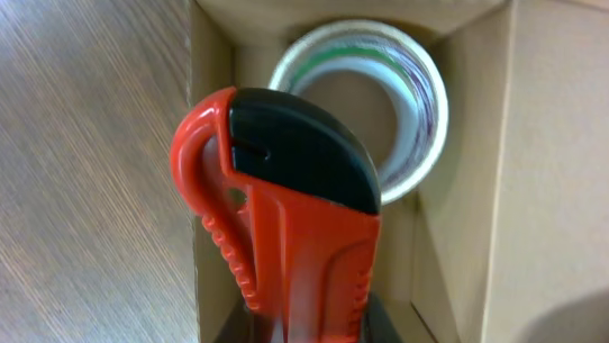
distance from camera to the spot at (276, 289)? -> About 6.9 cm from the camera.
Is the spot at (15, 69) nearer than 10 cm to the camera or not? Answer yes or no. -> No.
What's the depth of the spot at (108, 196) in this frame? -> Around 26.2 cm.
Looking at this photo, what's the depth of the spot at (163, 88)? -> I'd estimate 25.3 cm.
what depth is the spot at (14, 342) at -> 27.5 cm.
